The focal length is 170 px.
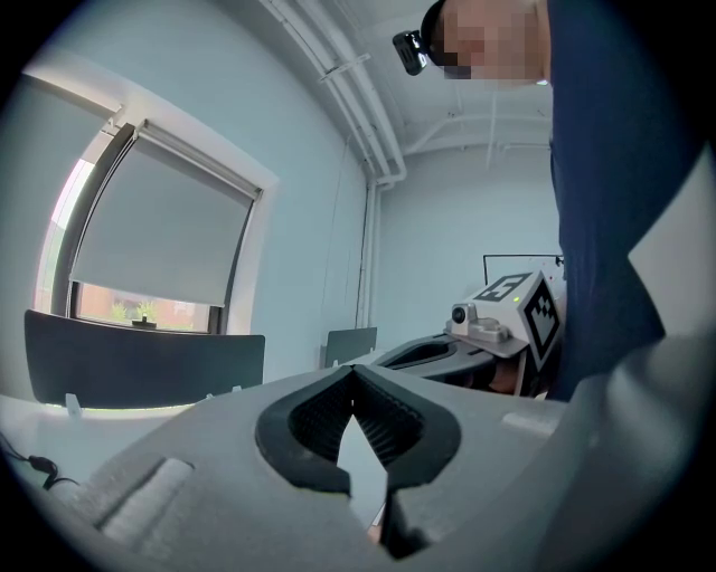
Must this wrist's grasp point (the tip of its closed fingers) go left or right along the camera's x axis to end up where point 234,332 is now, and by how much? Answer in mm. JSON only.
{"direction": "left", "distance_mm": 598}

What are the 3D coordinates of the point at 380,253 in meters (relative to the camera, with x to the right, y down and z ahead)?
(0.282, -0.367, 1.975)

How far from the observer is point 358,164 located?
5.535 feet

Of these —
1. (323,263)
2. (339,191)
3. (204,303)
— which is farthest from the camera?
(339,191)

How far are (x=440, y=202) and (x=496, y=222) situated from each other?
702 mm

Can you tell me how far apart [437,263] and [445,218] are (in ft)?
1.865

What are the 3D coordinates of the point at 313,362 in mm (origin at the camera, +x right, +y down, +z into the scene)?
(-281, 512, 1016)

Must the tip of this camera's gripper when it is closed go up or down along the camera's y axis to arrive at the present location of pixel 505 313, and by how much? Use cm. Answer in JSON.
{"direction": "up", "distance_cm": 2.9}

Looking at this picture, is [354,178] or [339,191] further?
[354,178]

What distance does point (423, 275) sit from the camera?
1756 mm

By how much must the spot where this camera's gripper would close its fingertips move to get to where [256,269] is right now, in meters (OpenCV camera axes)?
(-0.455, -0.116, 0.577)

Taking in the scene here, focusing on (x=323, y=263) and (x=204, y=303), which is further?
(x=323, y=263)

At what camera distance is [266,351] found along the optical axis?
28.02 inches

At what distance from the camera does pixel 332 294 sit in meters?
1.234

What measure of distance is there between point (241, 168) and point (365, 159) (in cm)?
146.6

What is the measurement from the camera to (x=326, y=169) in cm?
114.7

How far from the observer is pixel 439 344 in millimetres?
147

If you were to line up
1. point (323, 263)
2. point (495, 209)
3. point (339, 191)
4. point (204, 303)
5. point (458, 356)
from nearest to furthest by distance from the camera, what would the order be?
point (458, 356)
point (204, 303)
point (323, 263)
point (339, 191)
point (495, 209)

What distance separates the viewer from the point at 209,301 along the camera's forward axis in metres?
0.658

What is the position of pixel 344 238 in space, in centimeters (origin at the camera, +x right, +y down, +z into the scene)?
(-11.1, -38.4, 139.6)

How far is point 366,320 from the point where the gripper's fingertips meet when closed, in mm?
1508

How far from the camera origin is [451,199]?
1.785 meters

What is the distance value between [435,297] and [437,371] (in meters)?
1.747

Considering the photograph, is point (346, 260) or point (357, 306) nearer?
point (346, 260)

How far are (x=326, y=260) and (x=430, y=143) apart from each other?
2.143 meters

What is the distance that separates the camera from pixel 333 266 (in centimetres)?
125.7

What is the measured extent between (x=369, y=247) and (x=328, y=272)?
0.688 meters
